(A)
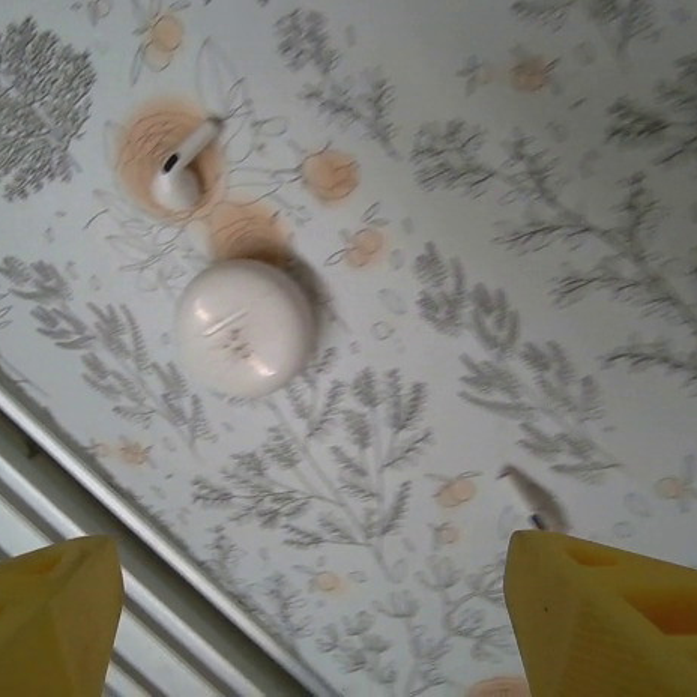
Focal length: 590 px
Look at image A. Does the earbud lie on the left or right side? Left.
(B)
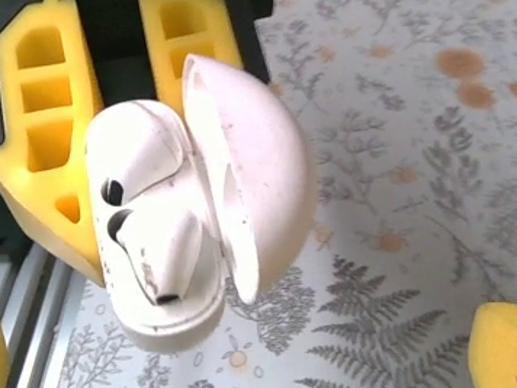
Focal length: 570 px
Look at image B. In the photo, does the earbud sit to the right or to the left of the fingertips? Left.
